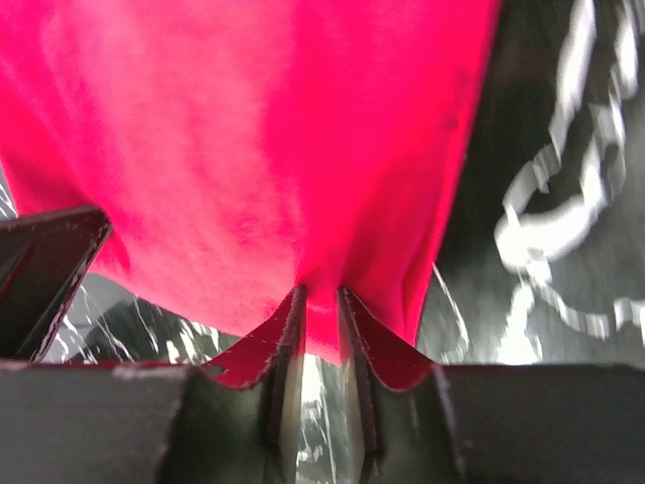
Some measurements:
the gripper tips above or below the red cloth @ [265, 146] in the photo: Below.
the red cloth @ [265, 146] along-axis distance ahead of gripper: 2.9 centimeters.
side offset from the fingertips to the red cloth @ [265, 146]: 1.9 centimeters left.
